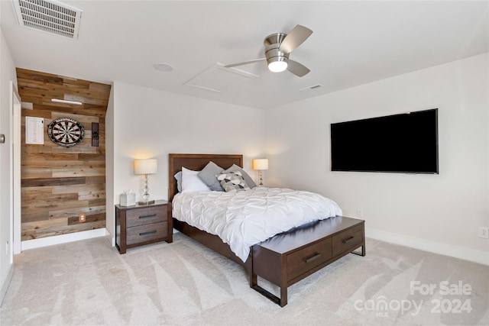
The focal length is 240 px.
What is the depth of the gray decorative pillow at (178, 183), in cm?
412.5
